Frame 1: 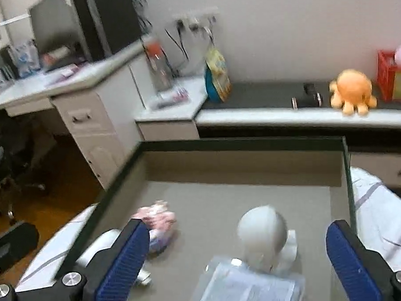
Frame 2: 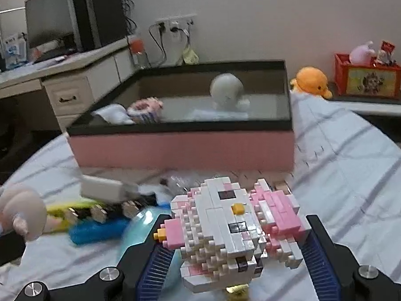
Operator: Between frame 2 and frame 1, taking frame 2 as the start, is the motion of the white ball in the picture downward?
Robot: yes
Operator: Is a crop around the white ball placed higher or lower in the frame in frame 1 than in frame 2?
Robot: lower
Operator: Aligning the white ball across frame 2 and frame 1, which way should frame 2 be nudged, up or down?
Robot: down
